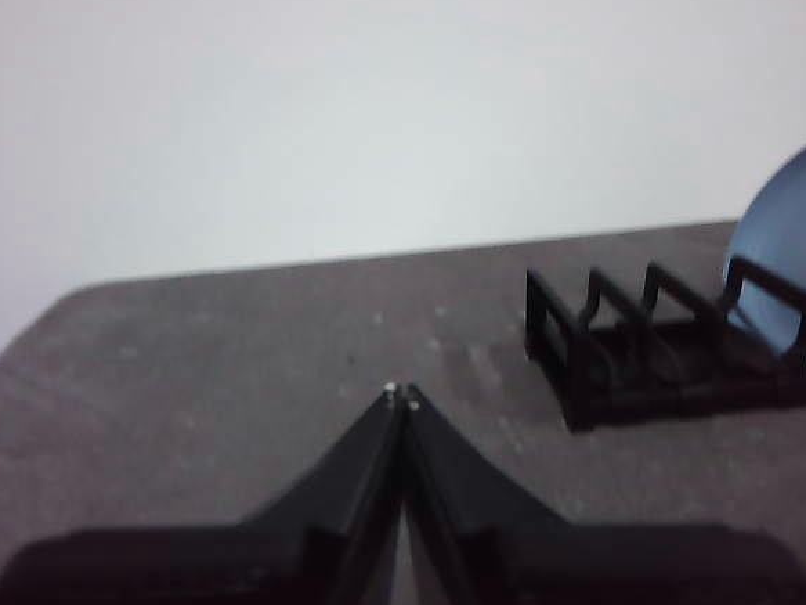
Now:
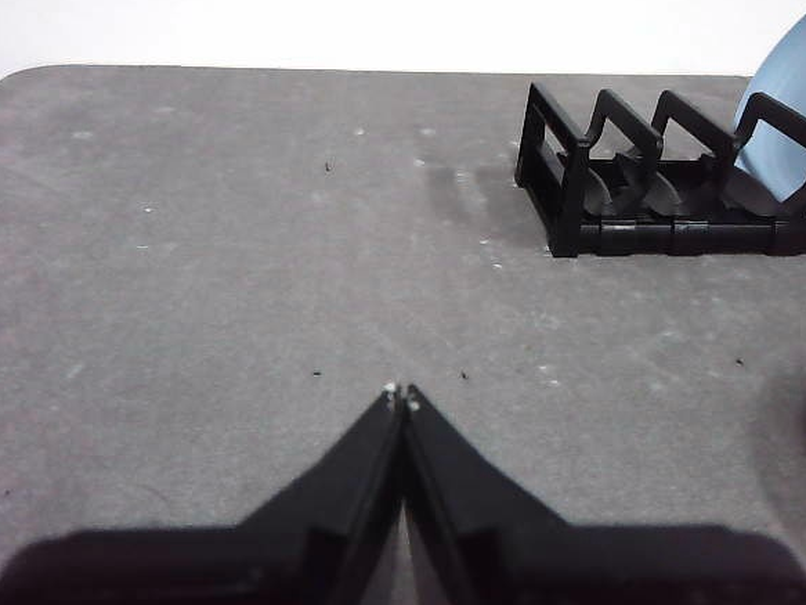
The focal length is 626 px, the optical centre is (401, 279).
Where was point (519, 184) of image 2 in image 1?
[530, 357]
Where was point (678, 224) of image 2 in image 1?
[683, 389]
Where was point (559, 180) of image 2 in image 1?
[563, 360]
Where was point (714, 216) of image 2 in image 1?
[716, 377]
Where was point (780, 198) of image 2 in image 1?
[778, 353]
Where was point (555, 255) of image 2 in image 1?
[571, 429]
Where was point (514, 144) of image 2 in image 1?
[522, 315]
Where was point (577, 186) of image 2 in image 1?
[580, 365]
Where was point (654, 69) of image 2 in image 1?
[648, 221]
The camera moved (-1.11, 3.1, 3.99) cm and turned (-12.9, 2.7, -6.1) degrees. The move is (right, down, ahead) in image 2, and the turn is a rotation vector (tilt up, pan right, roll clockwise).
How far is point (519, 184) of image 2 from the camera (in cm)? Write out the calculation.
Same point in image 1: (530, 357)
Lens distortion: small
Corrected for the turn = (530, 357) rotated by (12.9, -2.7, 6.1) degrees = (498, 227)
Disparity in y = 227 - 184 = 43 px
Pixels from centre = 227 - 279 = -52 px
Depth = (focal length · move down - pixels from centre · move ahead) / disparity = (626 · 3.1 - (-52) · 3.99) / 43 = (1940.6 - (-207.48)) / 43 = 2148.08 / 43 = 50.0 cm
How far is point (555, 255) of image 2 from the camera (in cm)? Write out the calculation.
Same point in image 1: (571, 429)
Lens distortion: small
Corrected for the turn = (571, 429) rotated by (12.9, -2.7, 6.1) degrees = (526, 300)
Disparity in y = 300 - 255 = 45 px
Pixels from centre = 300 - 279 = 21 px
Depth = (focal length · move down - pixels from centre · move ahead) / disparity = (626 · 3.1 - 21 · 3.99) / 45 = (1940.6 - 83.79) / 45 = 1856.81 / 45 = 41.3 cm
